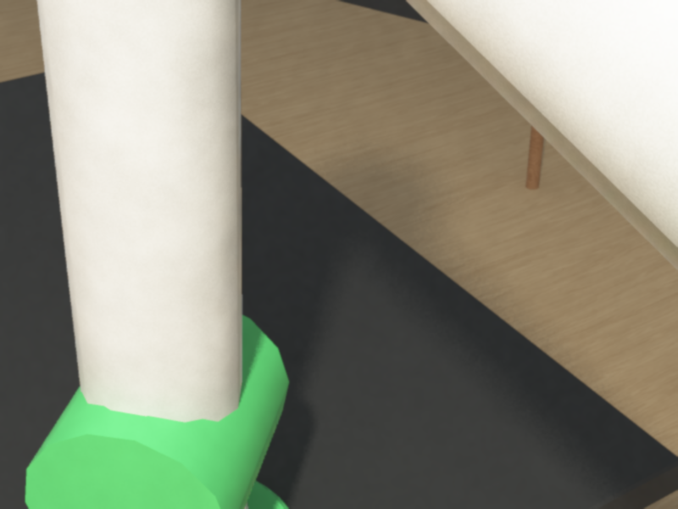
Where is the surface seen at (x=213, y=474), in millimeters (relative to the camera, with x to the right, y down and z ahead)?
(-59, 103, 504)

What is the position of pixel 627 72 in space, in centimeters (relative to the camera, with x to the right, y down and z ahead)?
(6.4, -4.1, 24.0)

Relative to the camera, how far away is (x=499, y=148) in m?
2.415

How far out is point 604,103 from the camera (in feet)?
0.805

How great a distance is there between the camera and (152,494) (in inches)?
19.93

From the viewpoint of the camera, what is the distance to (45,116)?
3.832 ft

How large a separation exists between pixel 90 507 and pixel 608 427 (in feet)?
1.239

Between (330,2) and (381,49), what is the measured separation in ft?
1.291

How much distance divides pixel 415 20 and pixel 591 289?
1.376 metres

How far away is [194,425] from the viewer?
511 mm

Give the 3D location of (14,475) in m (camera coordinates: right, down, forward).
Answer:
(-0.214, 0.146, 0.710)

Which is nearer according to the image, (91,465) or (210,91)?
(210,91)

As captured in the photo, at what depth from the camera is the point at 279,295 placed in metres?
0.879

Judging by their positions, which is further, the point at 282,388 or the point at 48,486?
the point at 282,388

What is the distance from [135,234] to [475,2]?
0.740ft

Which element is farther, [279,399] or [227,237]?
[279,399]

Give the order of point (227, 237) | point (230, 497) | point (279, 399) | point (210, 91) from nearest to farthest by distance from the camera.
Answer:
point (210, 91), point (227, 237), point (230, 497), point (279, 399)

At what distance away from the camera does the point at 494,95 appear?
8.709 ft

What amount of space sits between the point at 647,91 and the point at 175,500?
1.114 feet

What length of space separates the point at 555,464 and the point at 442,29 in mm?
483

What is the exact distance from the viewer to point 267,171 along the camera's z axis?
3.467ft

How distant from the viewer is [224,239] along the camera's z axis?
0.474m

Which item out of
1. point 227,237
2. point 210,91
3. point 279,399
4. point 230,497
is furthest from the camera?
point 279,399
